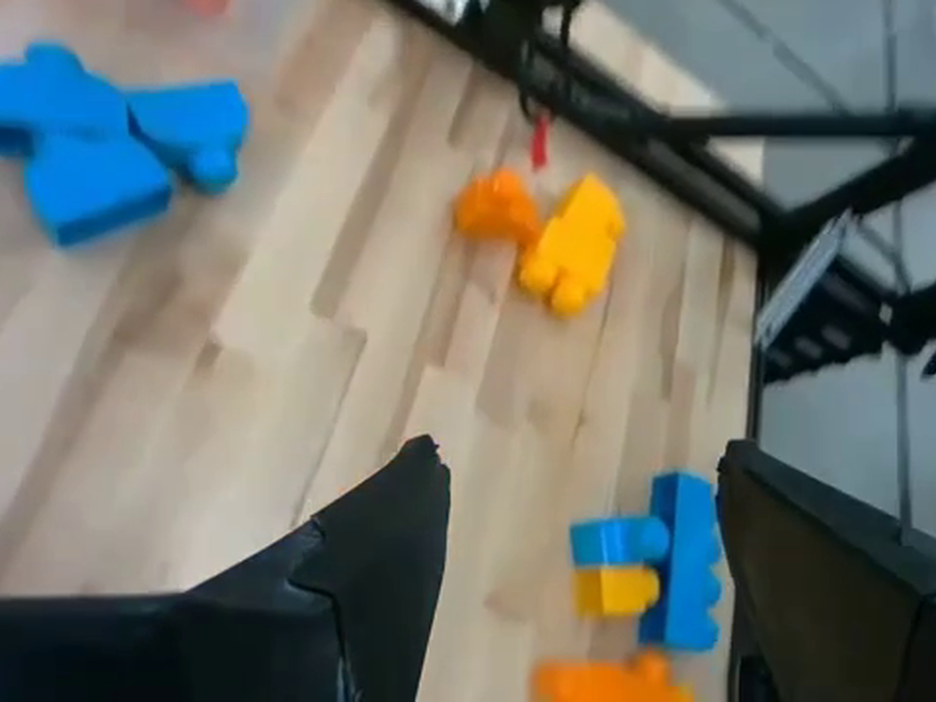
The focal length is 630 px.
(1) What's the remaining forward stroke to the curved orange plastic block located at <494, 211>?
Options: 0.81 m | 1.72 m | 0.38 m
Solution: 0.38 m
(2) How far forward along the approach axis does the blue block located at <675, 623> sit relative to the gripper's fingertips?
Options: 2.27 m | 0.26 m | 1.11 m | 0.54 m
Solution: 0.26 m
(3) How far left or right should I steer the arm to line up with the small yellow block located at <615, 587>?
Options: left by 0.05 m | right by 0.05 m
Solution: right by 0.05 m
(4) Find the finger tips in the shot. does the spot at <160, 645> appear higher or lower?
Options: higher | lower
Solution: lower
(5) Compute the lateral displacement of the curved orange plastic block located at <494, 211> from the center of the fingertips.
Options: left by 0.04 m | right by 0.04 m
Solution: left by 0.04 m
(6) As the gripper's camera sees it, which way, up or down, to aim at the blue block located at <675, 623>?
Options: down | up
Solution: down
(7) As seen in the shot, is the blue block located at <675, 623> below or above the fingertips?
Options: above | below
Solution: below
